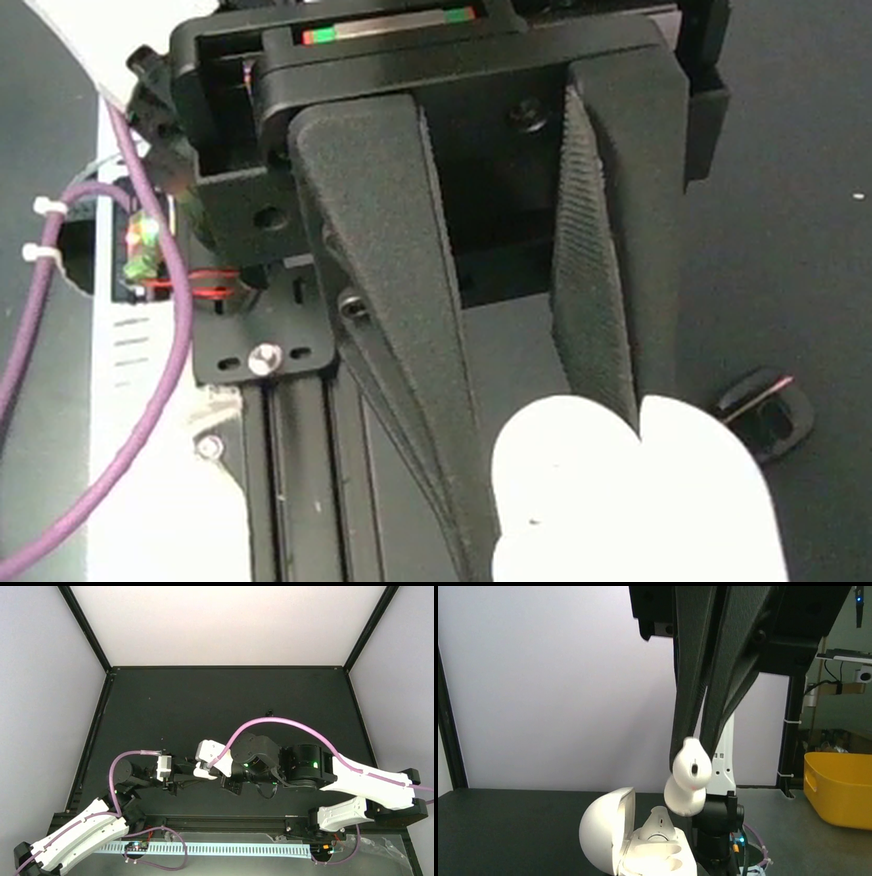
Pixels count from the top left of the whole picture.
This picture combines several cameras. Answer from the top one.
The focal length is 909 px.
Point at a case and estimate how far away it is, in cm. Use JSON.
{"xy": [699, 547], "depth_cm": 12.4}
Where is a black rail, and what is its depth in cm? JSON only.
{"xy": [302, 547], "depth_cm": 41.5}
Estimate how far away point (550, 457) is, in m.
0.136
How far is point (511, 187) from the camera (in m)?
0.174
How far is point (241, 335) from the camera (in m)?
0.456
